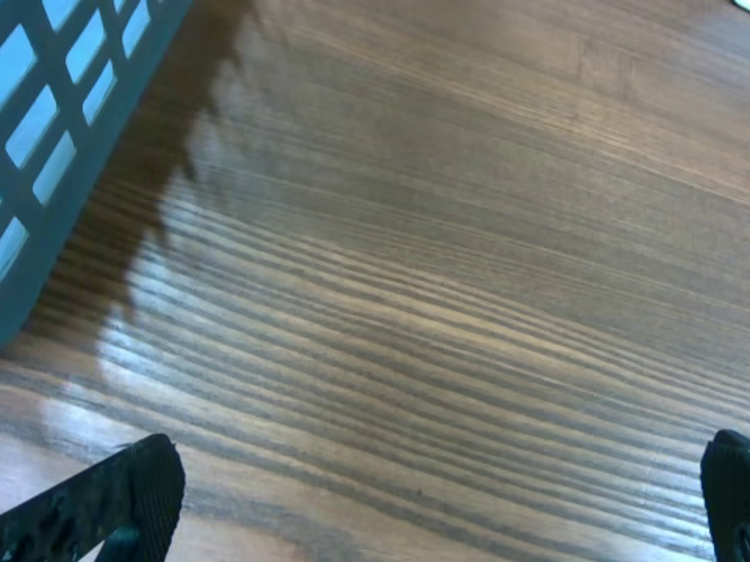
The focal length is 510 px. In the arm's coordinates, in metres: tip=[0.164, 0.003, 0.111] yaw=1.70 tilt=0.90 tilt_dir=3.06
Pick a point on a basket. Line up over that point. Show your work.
Basket: pixel (49, 60)
Going straight down, the gripper lands at: (362, 486)
Error right in the image ≈ -0.113 m
Error up in the image ≈ 0.115 m
Image right, in the arm's axes = (cos(yaw), sin(yaw)) = (cos(1.70), sin(1.70)) = (-0.129, 0.992)
Image up, in the arm's axes = (-sin(yaw), cos(yaw)) = (-0.992, -0.129)
Move = error right * image right + error up * image up = -0.113 * (-0.129, 0.992) + 0.115 * (-0.992, -0.129) = (-0.100, -0.127) m
Goal = tip + move = (0.164, 0.003) + (-0.100, -0.127) = (0.064, -0.124) m
Distance to move = sqrt((-0.100)^2 + (-0.127)^2) = 0.162 m
Lined up to begin with (within 0.02 m)? 0.162 >= 0.02, so no
